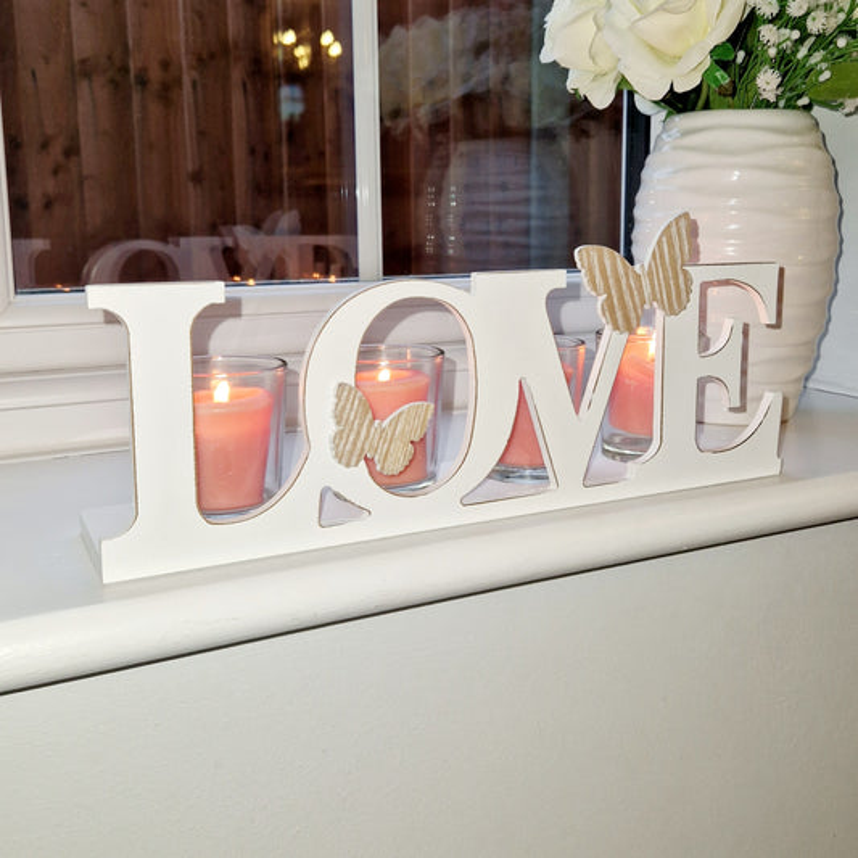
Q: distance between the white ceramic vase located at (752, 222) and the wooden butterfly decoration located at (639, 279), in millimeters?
Around 175 millimeters.

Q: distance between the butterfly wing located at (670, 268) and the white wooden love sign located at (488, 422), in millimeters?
Around 119 millimeters.

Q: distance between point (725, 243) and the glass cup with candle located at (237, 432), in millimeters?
Around 336 millimeters.

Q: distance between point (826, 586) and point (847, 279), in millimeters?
Around 294 millimeters.

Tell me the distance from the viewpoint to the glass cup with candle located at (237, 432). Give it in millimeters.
Around 656 millimeters.

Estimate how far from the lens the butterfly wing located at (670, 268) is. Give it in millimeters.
Around 696 millimeters.

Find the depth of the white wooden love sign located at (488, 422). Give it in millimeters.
Around 667 millimeters.

